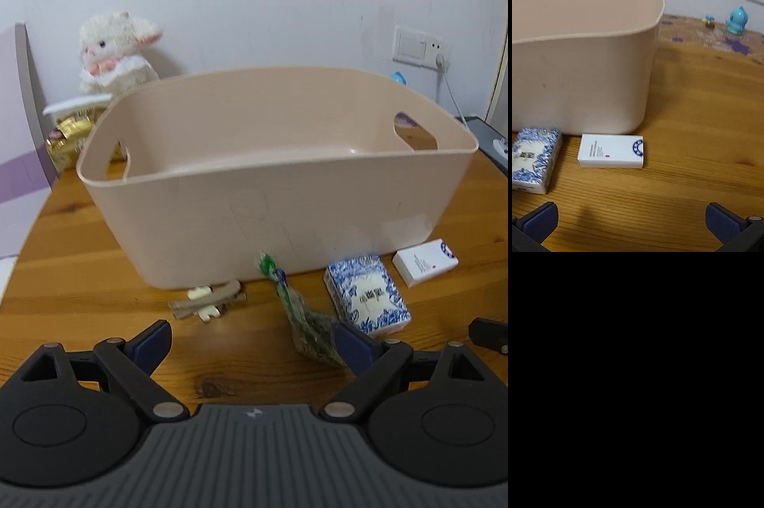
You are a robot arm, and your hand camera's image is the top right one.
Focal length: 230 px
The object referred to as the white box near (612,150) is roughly 5.8cm long.
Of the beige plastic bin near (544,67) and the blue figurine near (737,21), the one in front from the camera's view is the beige plastic bin.
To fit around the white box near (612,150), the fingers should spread 3.2cm.
